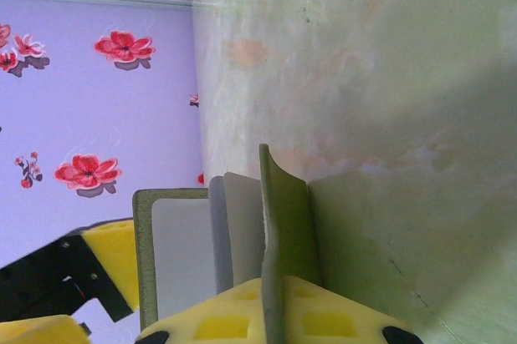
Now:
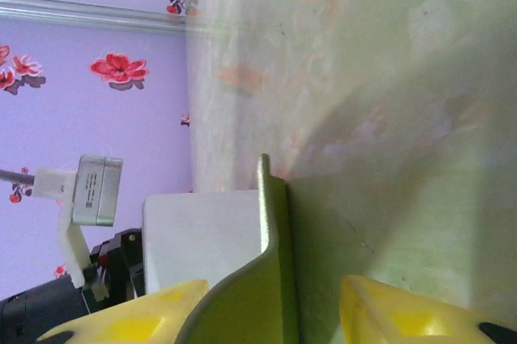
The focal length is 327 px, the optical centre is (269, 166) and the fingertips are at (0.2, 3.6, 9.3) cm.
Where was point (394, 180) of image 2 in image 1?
[464, 229]
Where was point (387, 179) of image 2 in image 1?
[454, 226]
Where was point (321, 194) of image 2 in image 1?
[356, 218]
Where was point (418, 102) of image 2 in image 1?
[509, 139]
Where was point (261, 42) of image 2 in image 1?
[280, 27]
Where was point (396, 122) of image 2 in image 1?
[469, 157]
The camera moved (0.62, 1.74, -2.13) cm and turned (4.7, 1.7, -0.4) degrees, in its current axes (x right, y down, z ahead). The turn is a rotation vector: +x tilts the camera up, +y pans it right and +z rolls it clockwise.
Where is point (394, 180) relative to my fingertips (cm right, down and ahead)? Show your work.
In image 1: (464, 229)
Lens distortion: small
Corrected for the turn = (464, 229) rotated by (-4.7, -1.7, 0.4) degrees = (454, 257)
Parallax in y = 257 - 180 = 77 px
Pixels from centre = 257 - 166 = 91 px
Depth = (focal length * move down - pixels from centre * move ahead) / parallax = (327 * 1.74 - 91 * (-2.13)) / 77 = (568.98 - (-193.83)) / 77 = 762.81 / 77 = 9.9 cm
Right of the camera = (x - centre x) * depth / focal length = (394 - 269) * 9.9 / 327 = 3.8 cm
Down from the camera = (y - centre y) * depth / focal length = (180 - 166) * 9.9 / 327 = 0.4 cm
Offset = (right, down, depth) - fingertips = (3.8, 0.4, 9.9) - (0.2, 3.6, 9.3) = (3.6, -3.2, 0.6) cm
Between the fingers? no
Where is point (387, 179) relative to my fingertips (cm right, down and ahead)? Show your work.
In image 1: (454, 226)
Lens distortion: small
Corrected for the turn = (454, 226) rotated by (-4.7, -1.7, 0.4) degrees = (444, 254)
Parallax in y = 254 - 179 = 75 px
Pixels from centre = 254 - 166 = 88 px
Depth = (focal length * move down - pixels from centre * move ahead) / parallax = (327 * 1.74 - 88 * (-2.13)) / 75 = (568.98 - (-187.44)) / 75 = 756.42 / 75 = 10.1 cm
Right of the camera = (x - centre x) * depth / focal length = (387 - 269) * 10.1 / 327 = 3.6 cm
Down from the camera = (y - centre y) * depth / focal length = (179 - 166) * 10.1 / 327 = 0.4 cm
Offset = (right, down, depth) - fingertips = (3.6, 0.4, 10.1) - (0.2, 3.6, 9.3) = (3.4, -3.2, 0.8) cm
Between the fingers? no
